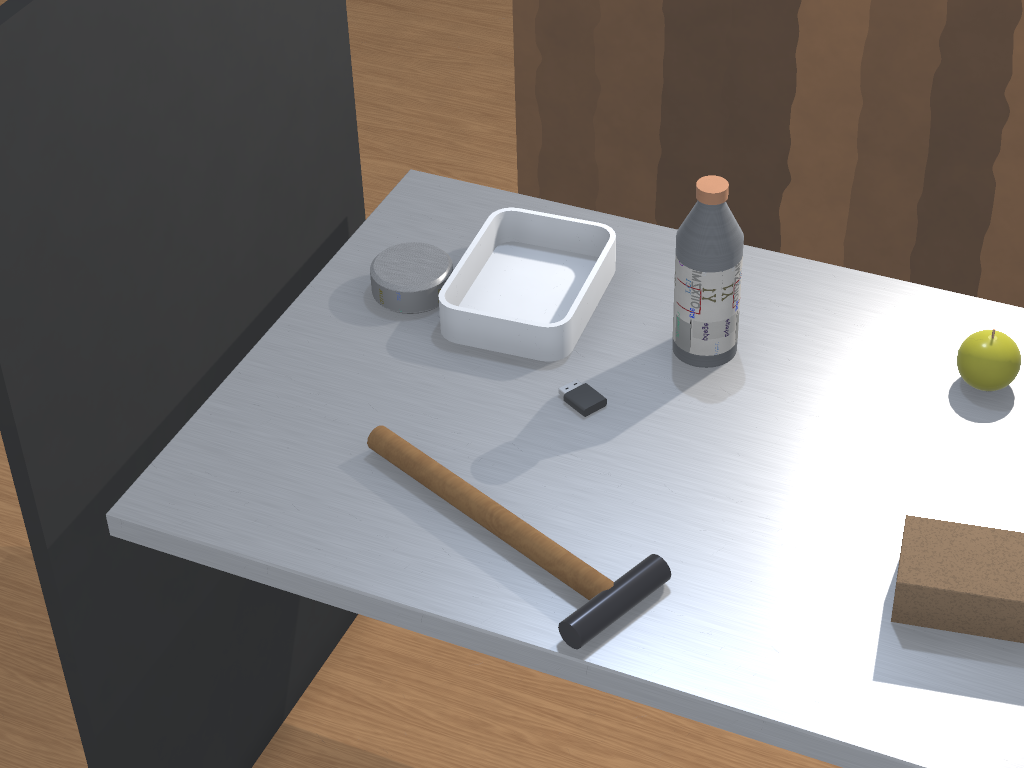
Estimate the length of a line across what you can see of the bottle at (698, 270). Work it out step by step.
True span ≈ 6.2 cm
Endpoints: (675, 269), (741, 273)
Span in the image = √((741 − 675)² + (273 − 269)²) = 66 px
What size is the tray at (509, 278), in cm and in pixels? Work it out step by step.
True span ≈ 15.0 cm
Endpoints: (455, 268), (600, 297)
Span in the image = √((600 − 455)² + (297 − 268)²) = 148 px
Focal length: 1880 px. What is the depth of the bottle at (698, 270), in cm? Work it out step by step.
Distance = focal length × true span ÷ span in the image = 1880 × 6.2 ÷ 66 = 176.6 cm
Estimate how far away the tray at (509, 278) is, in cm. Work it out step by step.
Distance = focal length × true span ÷ span in the image = 1880 × 15.0 ÷ 148 = 190.5 cm
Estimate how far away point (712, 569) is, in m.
1.624
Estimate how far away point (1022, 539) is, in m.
1.575
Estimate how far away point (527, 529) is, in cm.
163.1
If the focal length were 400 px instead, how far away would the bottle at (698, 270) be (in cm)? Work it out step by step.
Distance = focal length × true span ÷ span in the image = 400 × 6.2 ÷ 66 = 37.6 cm
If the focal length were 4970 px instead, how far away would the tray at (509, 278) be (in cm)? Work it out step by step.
Distance = focal length × true span ÷ span in the image = 4970 × 15.0 ÷ 148 = 503.7 cm
